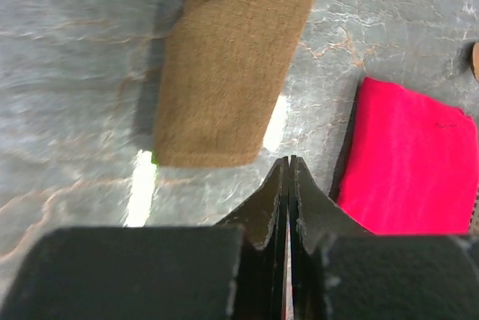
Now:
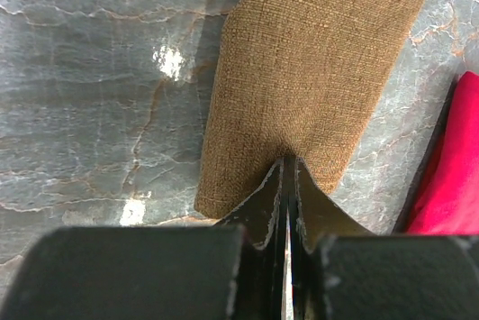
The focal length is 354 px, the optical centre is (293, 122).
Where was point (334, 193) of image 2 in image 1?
[264, 169]
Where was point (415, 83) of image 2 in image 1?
[322, 86]
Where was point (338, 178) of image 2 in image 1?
[258, 150]
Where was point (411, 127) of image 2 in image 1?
[325, 121]
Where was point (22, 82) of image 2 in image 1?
[38, 78]
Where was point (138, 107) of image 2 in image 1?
[109, 96]
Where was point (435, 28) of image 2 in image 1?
[332, 45]
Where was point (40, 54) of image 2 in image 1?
[49, 61]
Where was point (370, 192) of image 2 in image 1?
hidden
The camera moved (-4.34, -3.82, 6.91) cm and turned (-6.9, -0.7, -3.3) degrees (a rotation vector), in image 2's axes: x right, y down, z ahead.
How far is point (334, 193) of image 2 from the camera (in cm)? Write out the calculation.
In image 1: (264, 169)
Lens distortion: small
Corrected for the turn = (264, 169) rotated by (6.9, 0.7, 3.3) degrees = (267, 124)
Shift in y = 124 − 193 = -69 px
Pixels from centre = 124 − 122 = 2 px
Depth = (focal length × move down − pixels from centre × move ahead) / shift = (354 × (-3.82) − 2 × 6.91) / (-69) = (-1352.28 − 13.82) / (-69) = -1366.1 / (-69) = 19.8 cm
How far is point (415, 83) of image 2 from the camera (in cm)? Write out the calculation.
In image 1: (322, 86)
Lens distortion: small
Corrected for the turn = (322, 86) rotated by (6.9, 0.7, 3.3) degrees = (330, 44)
Shift in x = 330 − 415 = -85 px
Pixels from centre = 330 − 293 = 37 px
Depth = (focal length × move right − pixels from centre × move ahead) / shift = (354 × (-4.34) − 37 × 6.91) / (-85) = (-1536.36 − 255.67) / (-85) = -1792.03 / (-85) = 21.1 cm
